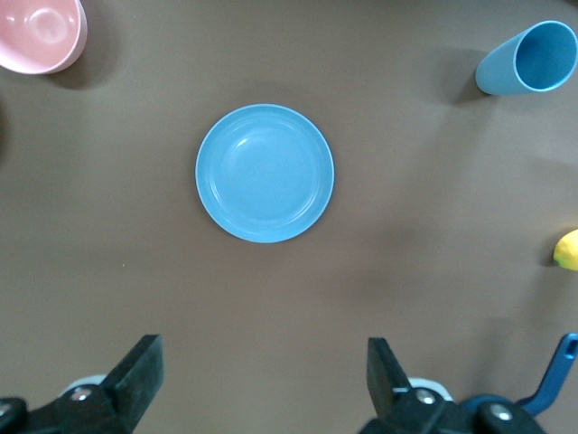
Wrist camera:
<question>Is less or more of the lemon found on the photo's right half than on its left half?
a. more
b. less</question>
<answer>a</answer>
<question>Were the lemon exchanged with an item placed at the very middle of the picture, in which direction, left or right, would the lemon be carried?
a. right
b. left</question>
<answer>b</answer>
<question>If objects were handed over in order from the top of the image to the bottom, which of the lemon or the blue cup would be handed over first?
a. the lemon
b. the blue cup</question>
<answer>b</answer>
